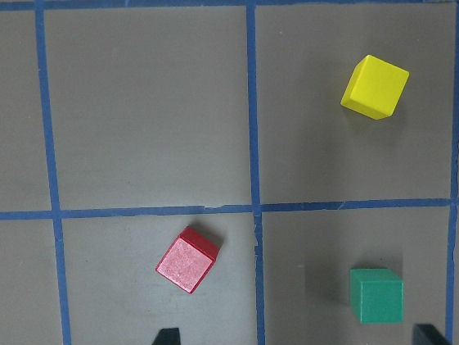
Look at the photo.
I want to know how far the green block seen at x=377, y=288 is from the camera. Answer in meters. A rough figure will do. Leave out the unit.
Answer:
0.42
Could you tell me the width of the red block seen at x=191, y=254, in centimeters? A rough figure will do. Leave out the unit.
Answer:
5
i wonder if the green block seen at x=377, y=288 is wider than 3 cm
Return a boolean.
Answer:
true
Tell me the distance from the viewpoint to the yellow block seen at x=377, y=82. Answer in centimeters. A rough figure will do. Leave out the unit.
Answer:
40
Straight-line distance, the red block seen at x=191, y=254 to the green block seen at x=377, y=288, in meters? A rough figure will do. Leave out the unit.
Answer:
0.21
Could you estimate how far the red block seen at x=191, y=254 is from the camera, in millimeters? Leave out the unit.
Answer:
410
